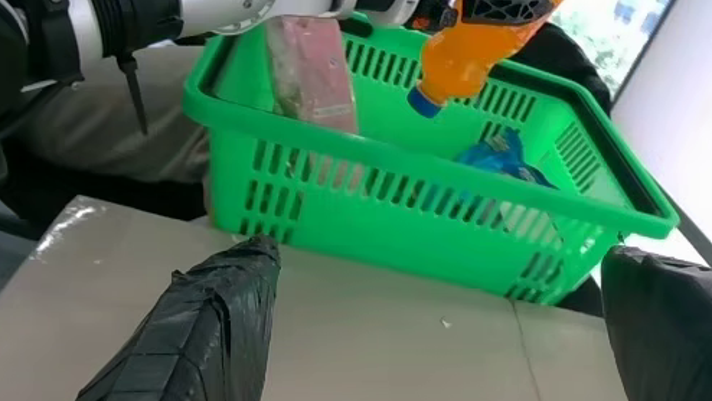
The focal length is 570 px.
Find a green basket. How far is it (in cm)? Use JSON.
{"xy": [382, 196], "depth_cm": 46.7}
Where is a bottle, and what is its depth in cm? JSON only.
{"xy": [460, 54], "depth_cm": 41.0}
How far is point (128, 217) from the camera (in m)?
0.47
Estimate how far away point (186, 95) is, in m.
0.39
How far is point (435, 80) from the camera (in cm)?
43.5
